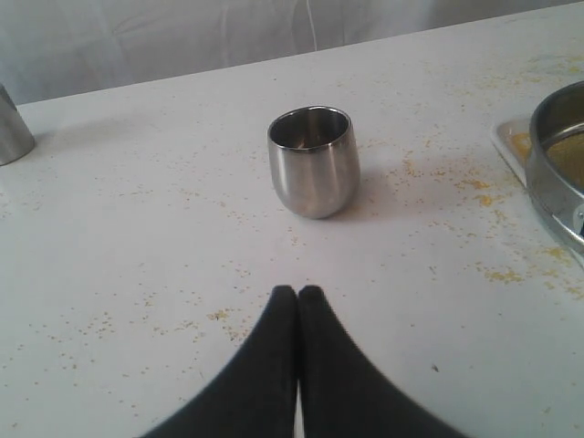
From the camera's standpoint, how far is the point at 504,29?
0.629 metres

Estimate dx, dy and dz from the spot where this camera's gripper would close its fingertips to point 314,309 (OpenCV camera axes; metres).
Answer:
(0.004, -0.007, -0.019)

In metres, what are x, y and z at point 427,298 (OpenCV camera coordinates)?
(0.089, 0.065, 0.295)

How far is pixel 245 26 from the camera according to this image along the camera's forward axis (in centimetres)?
72.7

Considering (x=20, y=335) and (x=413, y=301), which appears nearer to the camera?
(x=413, y=301)

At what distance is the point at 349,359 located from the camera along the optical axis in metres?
0.081

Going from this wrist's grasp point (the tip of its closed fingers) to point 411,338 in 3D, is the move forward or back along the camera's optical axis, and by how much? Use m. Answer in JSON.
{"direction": "forward", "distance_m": 0.153}

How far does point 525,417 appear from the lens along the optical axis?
22.8 centimetres

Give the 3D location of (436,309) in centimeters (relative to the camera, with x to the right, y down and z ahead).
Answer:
(9.3, 7.0, 28.7)

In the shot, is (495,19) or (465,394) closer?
(465,394)

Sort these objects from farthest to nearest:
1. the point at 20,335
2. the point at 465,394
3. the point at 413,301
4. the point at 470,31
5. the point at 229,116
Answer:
the point at 470,31 > the point at 229,116 > the point at 20,335 > the point at 413,301 > the point at 465,394

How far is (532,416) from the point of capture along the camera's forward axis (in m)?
0.227

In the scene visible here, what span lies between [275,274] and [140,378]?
0.111m

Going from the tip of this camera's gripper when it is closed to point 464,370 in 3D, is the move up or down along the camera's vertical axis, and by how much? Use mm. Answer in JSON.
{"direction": "down", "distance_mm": 63}

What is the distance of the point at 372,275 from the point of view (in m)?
0.318

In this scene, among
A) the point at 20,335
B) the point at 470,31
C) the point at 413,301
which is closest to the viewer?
the point at 413,301

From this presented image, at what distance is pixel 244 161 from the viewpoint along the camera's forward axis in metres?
0.466

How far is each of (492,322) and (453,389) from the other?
5.3cm

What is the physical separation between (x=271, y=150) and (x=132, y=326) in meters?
0.162

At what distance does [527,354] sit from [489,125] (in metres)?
0.259

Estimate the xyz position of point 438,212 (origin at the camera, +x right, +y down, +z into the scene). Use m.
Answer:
(0.118, 0.011, 0.360)

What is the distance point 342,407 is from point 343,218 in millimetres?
308

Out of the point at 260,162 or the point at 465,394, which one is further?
the point at 260,162

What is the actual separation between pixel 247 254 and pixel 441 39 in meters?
0.458

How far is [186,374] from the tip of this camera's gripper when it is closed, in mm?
185

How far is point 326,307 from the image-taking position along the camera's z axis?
10.1cm

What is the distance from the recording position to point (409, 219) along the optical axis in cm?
35.9
